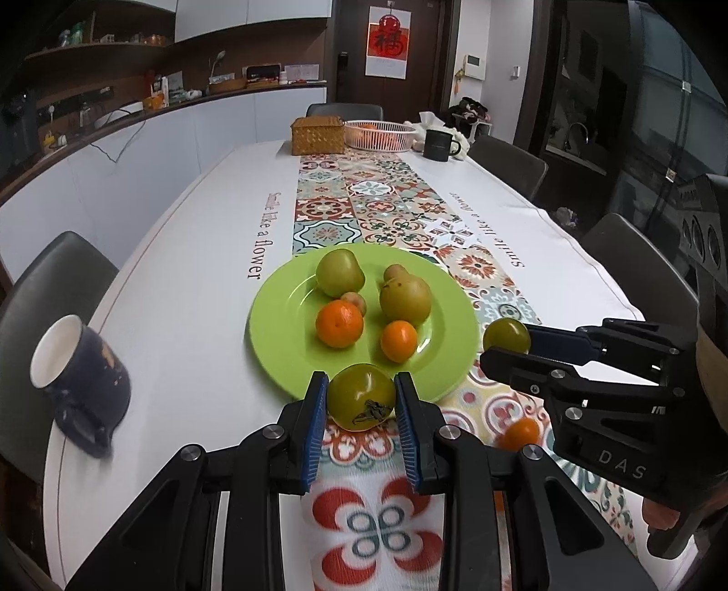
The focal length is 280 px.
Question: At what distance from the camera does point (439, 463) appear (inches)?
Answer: 3 in

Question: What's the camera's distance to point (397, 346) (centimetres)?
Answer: 22 cm

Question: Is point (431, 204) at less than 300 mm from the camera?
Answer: no

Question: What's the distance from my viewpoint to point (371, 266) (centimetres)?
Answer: 32 cm

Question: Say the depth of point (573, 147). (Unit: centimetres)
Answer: 181 cm

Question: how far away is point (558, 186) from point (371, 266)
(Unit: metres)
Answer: 2.26 m

